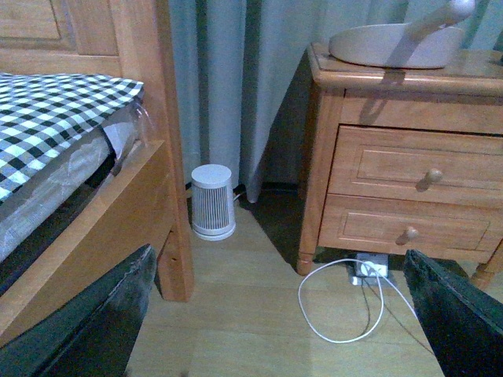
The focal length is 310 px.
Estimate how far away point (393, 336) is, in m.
0.664
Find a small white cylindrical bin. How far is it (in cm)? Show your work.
Pixel: (213, 201)
Edge pixels: (212, 164), (214, 240)
Span in the image = sqrt((214 - 212)^2 + (240 - 164)^2) = 76 px
Physical span: about 21.9 cm
Depth = focal length * physical span / span in the image = 310 * 21.9 / 76 = 89.3 cm
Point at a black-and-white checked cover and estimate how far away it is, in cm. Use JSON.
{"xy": [47, 118], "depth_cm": 29.2}
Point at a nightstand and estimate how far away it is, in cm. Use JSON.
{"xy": [401, 157], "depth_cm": 57.4}
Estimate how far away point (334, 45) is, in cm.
61.8
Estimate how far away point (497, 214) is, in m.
0.607
